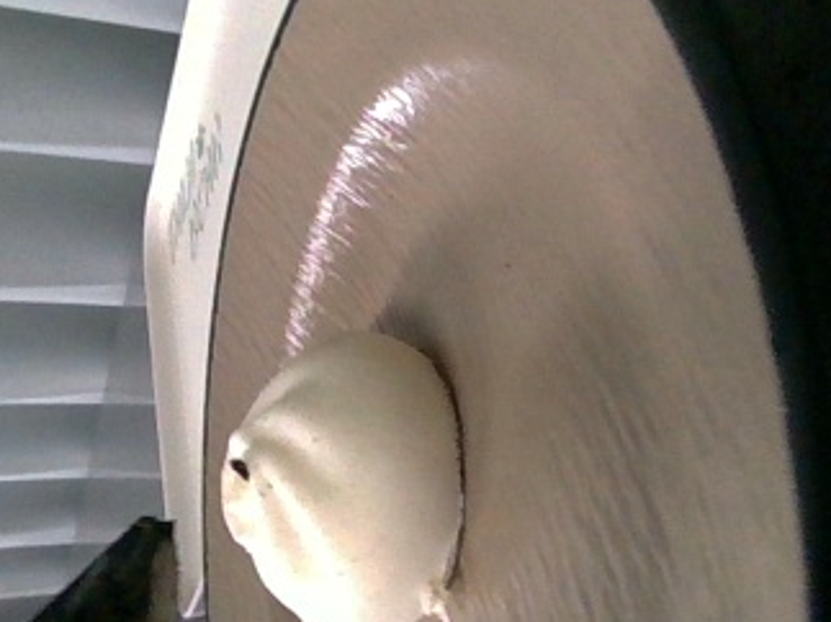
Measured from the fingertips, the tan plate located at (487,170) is 79 mm away.
